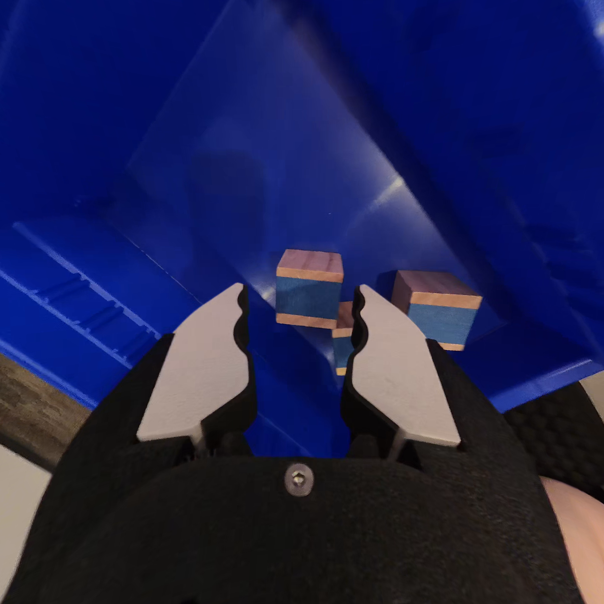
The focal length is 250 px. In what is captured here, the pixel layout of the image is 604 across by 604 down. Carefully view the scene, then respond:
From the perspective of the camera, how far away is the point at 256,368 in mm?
215

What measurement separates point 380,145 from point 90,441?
0.183 metres

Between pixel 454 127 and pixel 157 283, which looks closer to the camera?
pixel 454 127

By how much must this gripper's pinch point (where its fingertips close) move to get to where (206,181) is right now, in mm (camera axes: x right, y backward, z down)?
(-63, -24, -72)

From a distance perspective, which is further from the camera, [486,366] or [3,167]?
[486,366]

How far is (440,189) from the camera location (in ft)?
0.517

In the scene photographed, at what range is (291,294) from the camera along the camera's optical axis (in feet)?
0.504

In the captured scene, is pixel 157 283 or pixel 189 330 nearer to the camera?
pixel 189 330

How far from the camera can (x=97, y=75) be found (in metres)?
0.113

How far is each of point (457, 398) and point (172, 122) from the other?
0.202 meters

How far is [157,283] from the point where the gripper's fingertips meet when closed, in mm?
114

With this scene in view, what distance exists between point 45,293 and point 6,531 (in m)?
2.418

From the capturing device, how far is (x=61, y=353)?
0.124m

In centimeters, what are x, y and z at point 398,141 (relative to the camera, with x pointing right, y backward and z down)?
(5.7, -14.9, -9.4)

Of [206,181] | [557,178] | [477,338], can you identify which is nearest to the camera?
[557,178]

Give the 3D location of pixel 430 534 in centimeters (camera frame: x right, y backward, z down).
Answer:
(2.2, -4.3, 3.9)

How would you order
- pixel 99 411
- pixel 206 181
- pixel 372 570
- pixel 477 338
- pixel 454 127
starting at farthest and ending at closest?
pixel 477 338
pixel 206 181
pixel 454 127
pixel 99 411
pixel 372 570

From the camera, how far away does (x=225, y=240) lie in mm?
184

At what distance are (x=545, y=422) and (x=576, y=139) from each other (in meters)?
0.232

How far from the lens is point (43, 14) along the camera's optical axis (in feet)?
0.281

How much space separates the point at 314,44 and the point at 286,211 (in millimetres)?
86

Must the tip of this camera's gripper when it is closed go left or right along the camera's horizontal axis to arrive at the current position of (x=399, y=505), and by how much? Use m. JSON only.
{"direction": "right", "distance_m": 0.019}

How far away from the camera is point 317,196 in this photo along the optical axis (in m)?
0.166

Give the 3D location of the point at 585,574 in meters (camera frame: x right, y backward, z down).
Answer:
(0.194, -0.174, 0.187)

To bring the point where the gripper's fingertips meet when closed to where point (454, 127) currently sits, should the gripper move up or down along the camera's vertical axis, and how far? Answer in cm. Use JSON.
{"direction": "up", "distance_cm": 6.7}

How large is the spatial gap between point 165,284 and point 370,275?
6.03 inches

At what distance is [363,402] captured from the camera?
6.9 cm
